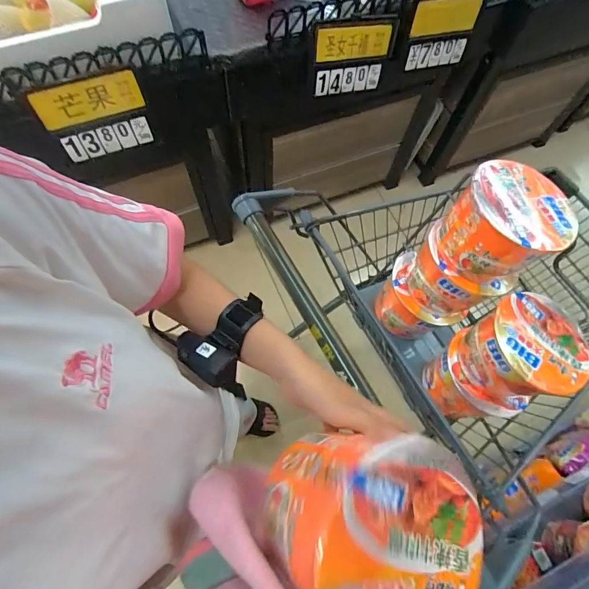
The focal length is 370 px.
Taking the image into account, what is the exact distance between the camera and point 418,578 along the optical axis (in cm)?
24.6

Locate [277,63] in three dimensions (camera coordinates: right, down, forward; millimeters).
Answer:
(-37, -510, 827)

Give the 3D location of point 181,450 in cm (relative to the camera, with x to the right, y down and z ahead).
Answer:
(-10.4, 14.3, 34.5)

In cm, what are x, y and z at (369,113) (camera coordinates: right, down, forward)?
(24.0, -57.9, 120.0)

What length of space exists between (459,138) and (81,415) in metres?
1.690

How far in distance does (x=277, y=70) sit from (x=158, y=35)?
0.838 ft

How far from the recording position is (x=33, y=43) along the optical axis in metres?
0.653

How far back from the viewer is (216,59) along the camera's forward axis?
791 mm

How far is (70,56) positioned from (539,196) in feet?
2.673

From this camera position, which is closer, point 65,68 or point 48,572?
point 48,572

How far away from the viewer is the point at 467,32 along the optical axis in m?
0.945

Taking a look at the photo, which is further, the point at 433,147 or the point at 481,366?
the point at 433,147

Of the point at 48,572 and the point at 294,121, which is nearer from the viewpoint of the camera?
the point at 48,572

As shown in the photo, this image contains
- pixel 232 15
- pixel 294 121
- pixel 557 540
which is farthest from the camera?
pixel 294 121

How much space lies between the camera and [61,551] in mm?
215

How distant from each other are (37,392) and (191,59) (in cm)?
79.0

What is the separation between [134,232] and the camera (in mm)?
325

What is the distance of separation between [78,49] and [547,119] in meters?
1.742

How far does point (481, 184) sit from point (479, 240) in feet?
0.223

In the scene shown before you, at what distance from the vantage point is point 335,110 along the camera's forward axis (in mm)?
986

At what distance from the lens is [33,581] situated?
201 mm

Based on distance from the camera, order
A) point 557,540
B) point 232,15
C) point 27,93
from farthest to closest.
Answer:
1. point 232,15
2. point 557,540
3. point 27,93

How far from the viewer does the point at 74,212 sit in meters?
0.269
